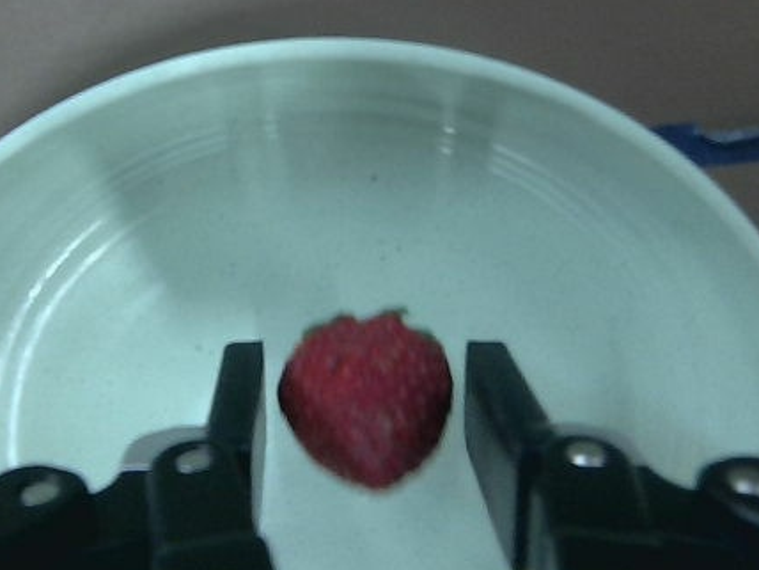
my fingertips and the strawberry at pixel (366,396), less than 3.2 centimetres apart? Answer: yes
